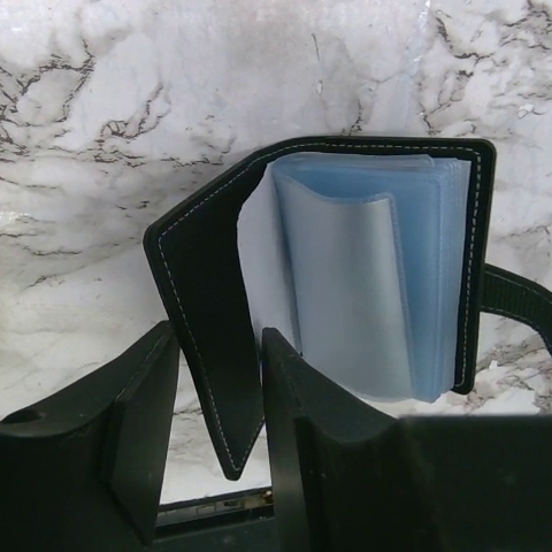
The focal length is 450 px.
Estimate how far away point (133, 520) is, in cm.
9.3
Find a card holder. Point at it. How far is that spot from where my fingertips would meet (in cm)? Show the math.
Where the fingertips would meet: at (216, 338), depth ≈ 14.9 cm
Card holder: at (200, 258), depth ≈ 13.6 cm
Forward = object depth − fingertip depth = 13.6 − 14.9 = -1.3 cm
Right of the fingertips ≈ -0.4 cm
Down from the fingertips ≈ -2.6 cm
Distance = √(forward² + right² + down²) = √((-1.3)² + (-0.4)² + (-2.6)²) = 2.9 cm
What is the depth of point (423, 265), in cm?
14.4
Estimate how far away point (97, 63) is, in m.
0.148
